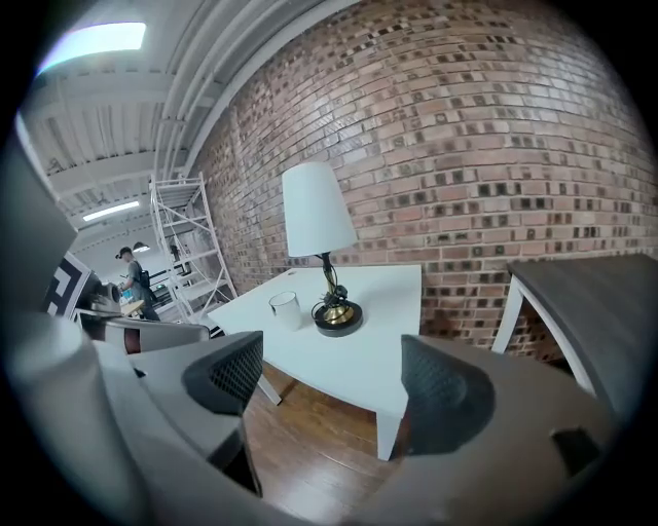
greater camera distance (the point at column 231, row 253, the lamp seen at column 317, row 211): The point at column 231, row 253
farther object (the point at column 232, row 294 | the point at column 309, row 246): The point at column 232, row 294
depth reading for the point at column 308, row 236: 280 mm
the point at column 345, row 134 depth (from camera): 601 mm
